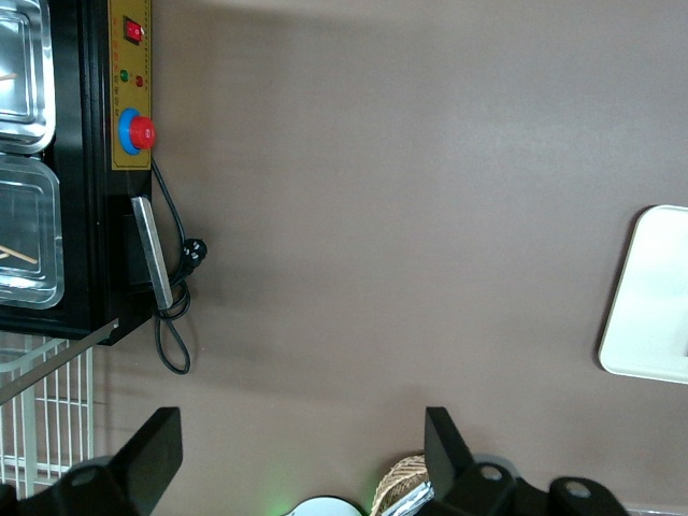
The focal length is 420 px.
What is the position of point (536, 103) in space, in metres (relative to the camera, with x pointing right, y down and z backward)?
(0.253, -0.213, -0.552)

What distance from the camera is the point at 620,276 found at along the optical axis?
0.593m

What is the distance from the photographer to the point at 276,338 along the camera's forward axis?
25.58 inches

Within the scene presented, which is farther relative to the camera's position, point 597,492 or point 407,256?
point 407,256

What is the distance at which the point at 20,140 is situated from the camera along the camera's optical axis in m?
0.458

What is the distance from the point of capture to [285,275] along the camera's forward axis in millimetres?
626

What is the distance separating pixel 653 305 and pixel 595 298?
0.259ft

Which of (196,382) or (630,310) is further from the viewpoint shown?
(196,382)

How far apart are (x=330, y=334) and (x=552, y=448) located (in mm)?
398

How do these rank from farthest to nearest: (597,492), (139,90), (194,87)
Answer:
(194,87), (139,90), (597,492)

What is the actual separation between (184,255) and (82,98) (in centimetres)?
22.6

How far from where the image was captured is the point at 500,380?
641mm

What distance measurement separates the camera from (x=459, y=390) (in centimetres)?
64.8

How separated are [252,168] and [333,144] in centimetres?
12.1

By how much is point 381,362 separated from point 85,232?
0.437m

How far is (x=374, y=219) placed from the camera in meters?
0.599

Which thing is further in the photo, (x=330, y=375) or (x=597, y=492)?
(x=330, y=375)

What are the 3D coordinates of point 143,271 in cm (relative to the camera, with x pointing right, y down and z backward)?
(-26.5, 1.0, -54.1)

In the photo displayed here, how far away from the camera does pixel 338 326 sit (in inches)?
25.14

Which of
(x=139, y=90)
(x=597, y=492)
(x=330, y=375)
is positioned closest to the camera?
(x=597, y=492)

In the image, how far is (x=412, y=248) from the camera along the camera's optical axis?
604 millimetres

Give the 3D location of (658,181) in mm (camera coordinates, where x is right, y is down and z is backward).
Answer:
(422, -112, -562)

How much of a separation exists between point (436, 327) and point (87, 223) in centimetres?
48.2
